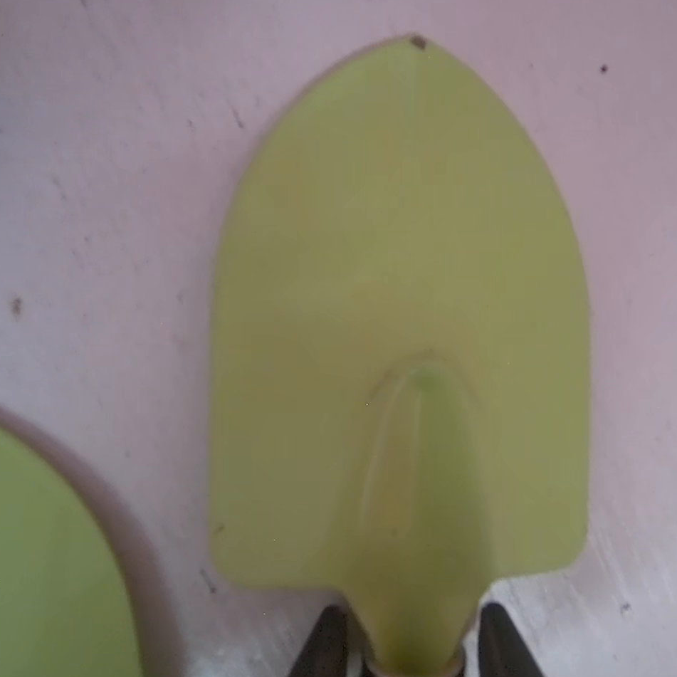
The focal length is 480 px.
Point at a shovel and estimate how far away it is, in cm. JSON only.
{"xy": [401, 319], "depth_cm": 9.0}
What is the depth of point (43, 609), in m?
0.088
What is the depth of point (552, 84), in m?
0.098
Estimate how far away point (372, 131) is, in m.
0.089
